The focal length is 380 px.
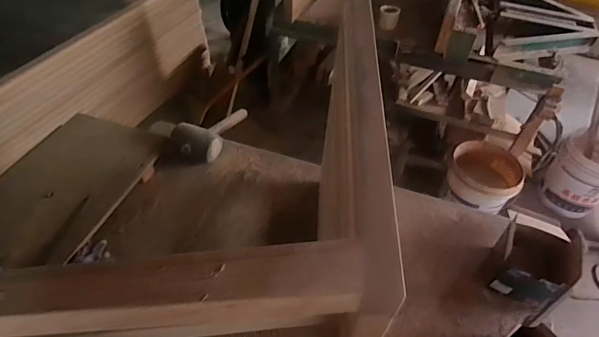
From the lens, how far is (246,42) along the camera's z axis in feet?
6.68

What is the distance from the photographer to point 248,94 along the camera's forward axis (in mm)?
2084

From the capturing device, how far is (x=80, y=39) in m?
1.70

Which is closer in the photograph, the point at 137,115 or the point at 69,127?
the point at 69,127

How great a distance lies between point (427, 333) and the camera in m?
0.83

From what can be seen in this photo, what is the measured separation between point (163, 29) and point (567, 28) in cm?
186.7

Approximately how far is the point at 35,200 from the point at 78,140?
0.20 m

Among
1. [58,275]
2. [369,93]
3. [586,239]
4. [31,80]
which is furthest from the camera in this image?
[586,239]

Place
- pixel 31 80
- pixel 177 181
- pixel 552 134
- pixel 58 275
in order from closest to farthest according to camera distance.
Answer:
pixel 58 275 → pixel 177 181 → pixel 31 80 → pixel 552 134

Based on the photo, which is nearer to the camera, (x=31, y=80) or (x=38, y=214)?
(x=38, y=214)

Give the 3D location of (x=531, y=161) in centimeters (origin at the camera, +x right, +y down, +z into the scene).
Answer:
(129.7, -3.8, 214.5)

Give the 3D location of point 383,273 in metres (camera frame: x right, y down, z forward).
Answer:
(0.060, 0.074, 0.272)

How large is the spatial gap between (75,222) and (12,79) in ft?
2.92

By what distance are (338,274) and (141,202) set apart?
0.88 metres

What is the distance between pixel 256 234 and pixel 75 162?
1.754 ft

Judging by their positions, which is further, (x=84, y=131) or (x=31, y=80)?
(x=31, y=80)

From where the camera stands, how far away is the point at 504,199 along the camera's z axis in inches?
62.81

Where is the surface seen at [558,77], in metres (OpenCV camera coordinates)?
(1.021, -0.361, 1.517)

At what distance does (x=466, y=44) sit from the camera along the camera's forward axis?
1.50 m

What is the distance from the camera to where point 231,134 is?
6.936ft

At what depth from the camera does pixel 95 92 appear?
178.6 cm

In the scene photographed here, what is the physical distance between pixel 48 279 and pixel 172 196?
826 mm

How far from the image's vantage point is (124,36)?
6.016 ft
